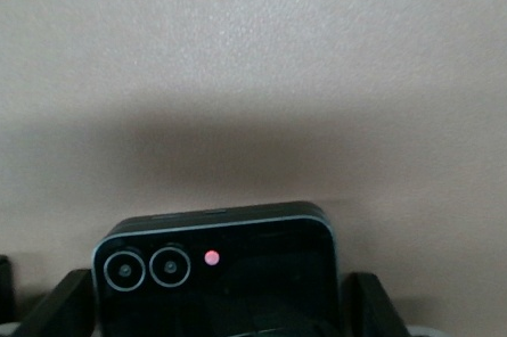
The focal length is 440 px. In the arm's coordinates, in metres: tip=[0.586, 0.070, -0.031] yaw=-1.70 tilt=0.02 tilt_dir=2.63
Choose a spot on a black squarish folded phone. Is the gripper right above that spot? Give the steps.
Black squarish folded phone: pixel (215, 265)
Where the gripper would land: (224, 283)
Error right in the picture ≈ 0.001 m
Error up in the picture ≈ 0.024 m
Picture right, in the arm's axes = (cos(yaw), sin(yaw)) = (cos(-1.70), sin(-1.70)) = (-0.129, -0.992)
Picture up, in the arm's axes = (-sin(yaw), cos(yaw)) = (0.992, -0.129)
Move = error right × picture right + error up × picture up = 0.001 × (-0.129, -0.992) + 0.024 × (0.992, -0.129) = (0.024, -0.004) m
Target = tip + move = (0.586, 0.070) + (0.024, -0.004) = (0.610, 0.066) m
Length of the move = √(0.024² + (-0.004)²) = 0.024 m
Lined up (within 0.02 m)? 0.024 ≥ 0.02, so no
